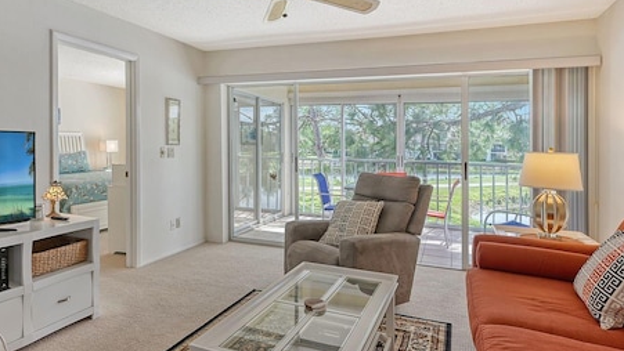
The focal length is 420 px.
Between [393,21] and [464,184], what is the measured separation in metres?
1.74

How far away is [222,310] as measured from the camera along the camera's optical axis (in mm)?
3036

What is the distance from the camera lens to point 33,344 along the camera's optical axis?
2458mm

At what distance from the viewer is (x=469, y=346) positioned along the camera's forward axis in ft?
8.58

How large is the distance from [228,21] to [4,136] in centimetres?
209

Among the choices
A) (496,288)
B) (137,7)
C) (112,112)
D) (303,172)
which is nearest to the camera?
(496,288)

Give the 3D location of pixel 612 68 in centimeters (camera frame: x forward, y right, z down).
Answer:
(342, 237, -86)

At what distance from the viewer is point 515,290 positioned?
2.23m

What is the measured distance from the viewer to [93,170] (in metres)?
6.20

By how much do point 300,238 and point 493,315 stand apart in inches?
66.1

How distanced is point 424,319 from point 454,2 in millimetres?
2406

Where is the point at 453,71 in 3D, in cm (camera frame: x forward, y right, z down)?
(406, 135, -102)

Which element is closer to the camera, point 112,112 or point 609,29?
point 609,29

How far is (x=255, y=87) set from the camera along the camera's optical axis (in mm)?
5217

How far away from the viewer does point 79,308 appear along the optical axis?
274cm

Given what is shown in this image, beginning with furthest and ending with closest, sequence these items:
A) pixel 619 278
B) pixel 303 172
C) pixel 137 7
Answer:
pixel 303 172, pixel 137 7, pixel 619 278

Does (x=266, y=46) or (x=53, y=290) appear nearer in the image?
(x=53, y=290)

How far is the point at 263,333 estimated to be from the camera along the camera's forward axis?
5.93ft

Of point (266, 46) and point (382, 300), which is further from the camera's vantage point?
point (266, 46)

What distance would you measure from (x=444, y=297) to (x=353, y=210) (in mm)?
985

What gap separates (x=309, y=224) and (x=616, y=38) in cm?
278

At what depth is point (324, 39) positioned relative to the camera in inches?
173

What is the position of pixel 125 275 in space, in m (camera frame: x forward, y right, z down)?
(3.74, -1.70, 0.91)
